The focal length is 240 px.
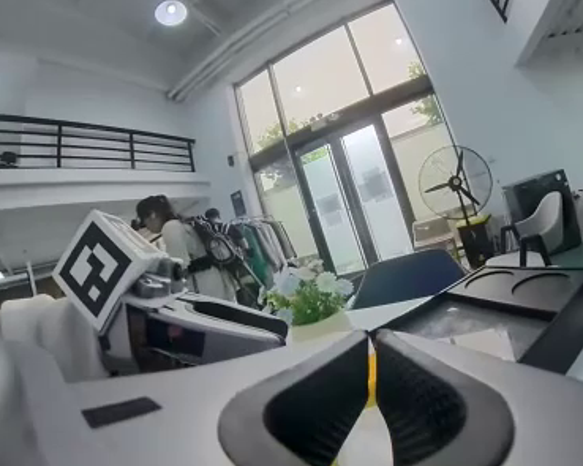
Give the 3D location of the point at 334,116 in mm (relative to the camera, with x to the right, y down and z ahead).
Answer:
(592, -1854, 3507)

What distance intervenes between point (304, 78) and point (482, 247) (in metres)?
3.950

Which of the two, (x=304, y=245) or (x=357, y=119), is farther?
(x=304, y=245)

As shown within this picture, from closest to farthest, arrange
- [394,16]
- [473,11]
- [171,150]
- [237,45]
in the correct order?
1. [473,11]
2. [394,16]
3. [237,45]
4. [171,150]

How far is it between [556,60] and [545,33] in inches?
16.00

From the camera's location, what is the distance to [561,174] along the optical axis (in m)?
1.258

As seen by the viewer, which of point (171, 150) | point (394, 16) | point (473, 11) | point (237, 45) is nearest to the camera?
point (473, 11)

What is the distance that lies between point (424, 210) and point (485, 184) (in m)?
1.145

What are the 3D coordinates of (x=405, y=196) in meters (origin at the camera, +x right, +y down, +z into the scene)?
(1.598, -0.521, 3.101)

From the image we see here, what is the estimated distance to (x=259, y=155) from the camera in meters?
4.447

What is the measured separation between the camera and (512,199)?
1657 millimetres

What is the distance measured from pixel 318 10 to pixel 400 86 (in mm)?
2043

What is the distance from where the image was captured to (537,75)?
156.1cm

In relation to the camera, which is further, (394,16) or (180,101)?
(180,101)

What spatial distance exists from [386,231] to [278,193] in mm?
2043

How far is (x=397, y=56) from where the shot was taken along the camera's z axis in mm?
2846

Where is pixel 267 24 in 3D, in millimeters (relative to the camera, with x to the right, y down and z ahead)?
(-667, -3476, 3383)

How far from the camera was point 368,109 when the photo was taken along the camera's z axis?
3.197 meters

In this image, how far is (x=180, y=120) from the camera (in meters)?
5.056

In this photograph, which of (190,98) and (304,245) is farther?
(190,98)

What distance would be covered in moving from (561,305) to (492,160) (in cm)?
318.4

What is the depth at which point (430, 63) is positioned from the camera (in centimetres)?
244.1

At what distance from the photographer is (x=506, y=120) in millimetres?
1975
